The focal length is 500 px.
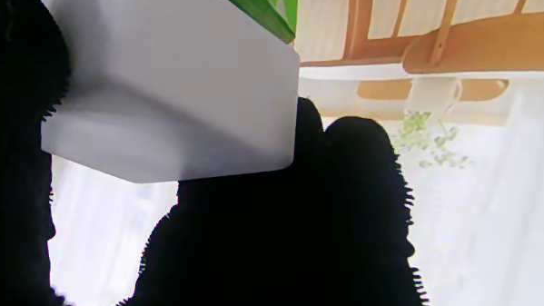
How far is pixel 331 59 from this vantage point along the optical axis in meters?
0.633

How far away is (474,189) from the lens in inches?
18.49

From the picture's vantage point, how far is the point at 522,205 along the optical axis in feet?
1.448

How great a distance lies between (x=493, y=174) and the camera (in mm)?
466

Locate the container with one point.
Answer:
(188, 61)

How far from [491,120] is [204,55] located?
1.395ft

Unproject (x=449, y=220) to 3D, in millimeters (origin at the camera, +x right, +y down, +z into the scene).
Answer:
(141, 56, 470)

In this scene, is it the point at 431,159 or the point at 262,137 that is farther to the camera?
the point at 431,159

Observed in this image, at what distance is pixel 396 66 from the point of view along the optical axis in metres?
0.569

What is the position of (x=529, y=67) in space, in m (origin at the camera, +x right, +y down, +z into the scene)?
(0.208, -0.072, 0.484)

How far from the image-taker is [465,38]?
1.747 feet

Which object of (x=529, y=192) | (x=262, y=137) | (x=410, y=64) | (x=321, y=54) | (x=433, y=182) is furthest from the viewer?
(x=321, y=54)

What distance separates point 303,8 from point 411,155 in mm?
248

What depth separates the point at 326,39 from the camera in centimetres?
64.5

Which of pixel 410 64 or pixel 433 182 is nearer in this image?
pixel 433 182

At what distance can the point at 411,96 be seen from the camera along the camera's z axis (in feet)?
1.782

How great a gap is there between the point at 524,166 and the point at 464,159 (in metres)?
0.046

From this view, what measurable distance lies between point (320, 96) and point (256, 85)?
514 mm
